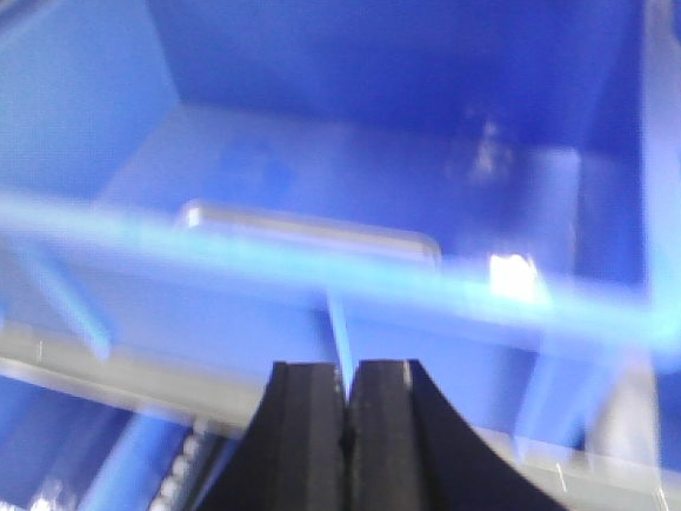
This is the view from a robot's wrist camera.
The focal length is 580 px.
Question: Tell me which of the point at (77, 281) and the point at (78, 101) sits nearer to the lens.
Answer: point at (77, 281)

Question: Compute the depth of the point at (4, 124) in camera coordinates. Give it in centimetres.
Answer: 43.4

Question: Depth to the point at (536, 249), please. Give it in centimetres.
Answer: 47.7

